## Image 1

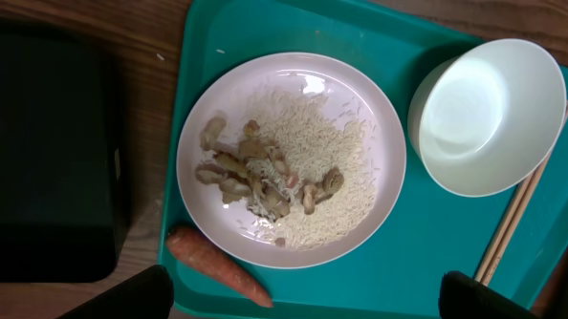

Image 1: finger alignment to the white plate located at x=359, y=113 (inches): right 1.7; up 0.2
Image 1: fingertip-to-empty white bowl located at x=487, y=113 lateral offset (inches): right 6.4
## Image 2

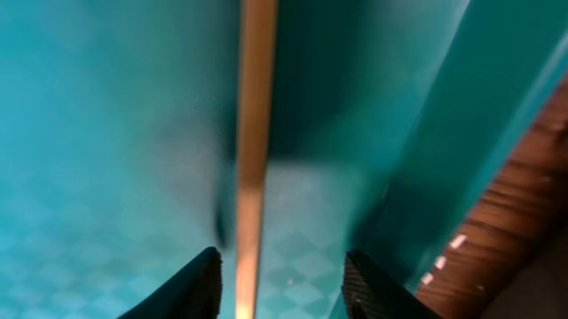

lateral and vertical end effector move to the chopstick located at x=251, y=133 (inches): left 0.3; up 1.8
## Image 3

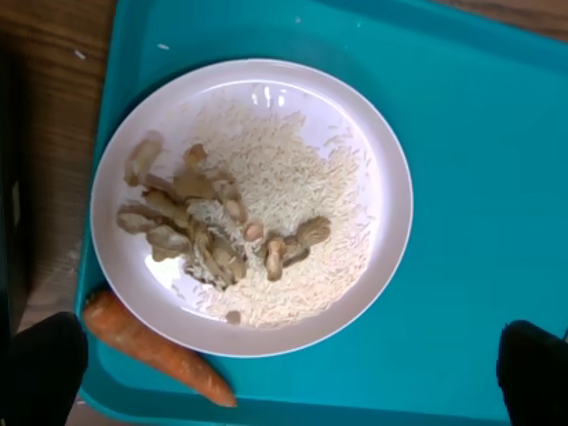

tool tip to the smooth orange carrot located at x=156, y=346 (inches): 8.1
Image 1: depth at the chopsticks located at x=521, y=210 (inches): 12.5
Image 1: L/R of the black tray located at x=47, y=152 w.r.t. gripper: left
